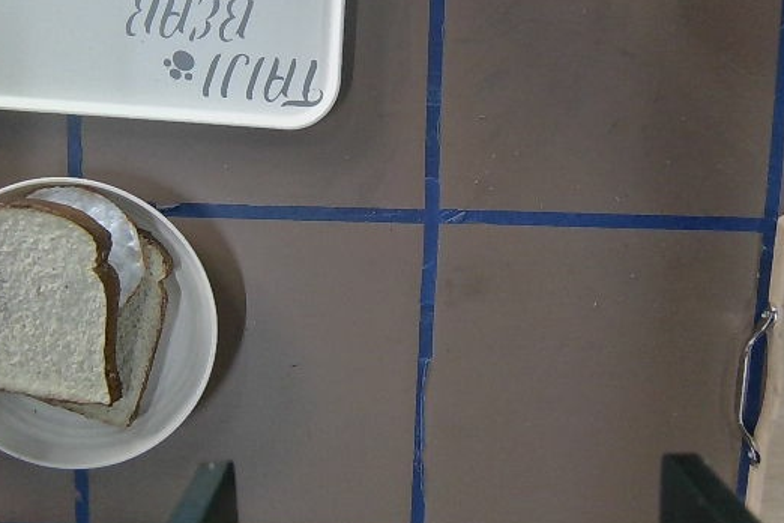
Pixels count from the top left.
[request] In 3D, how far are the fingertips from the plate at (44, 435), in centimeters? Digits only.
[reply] 42.4
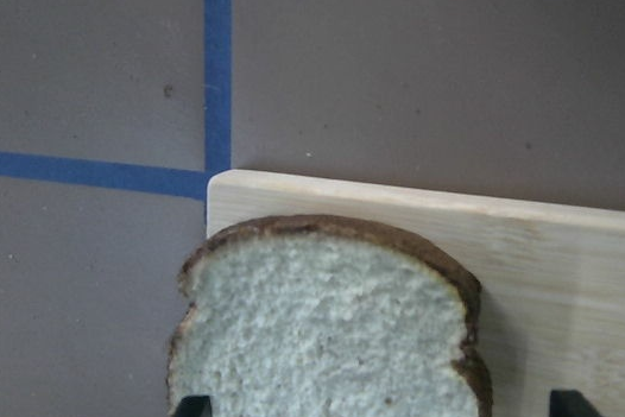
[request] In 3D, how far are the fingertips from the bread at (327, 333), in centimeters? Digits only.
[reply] 2.5
